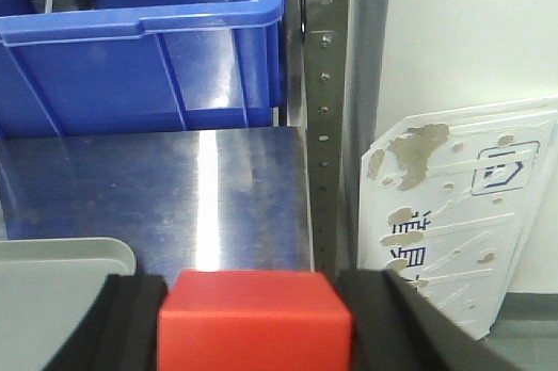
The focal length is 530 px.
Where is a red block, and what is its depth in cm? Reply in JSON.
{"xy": [253, 348], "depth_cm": 8.9}
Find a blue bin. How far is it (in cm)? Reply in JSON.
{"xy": [175, 50], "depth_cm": 48.1}
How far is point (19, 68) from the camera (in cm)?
49.3
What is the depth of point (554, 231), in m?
0.98
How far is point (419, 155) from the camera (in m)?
0.81
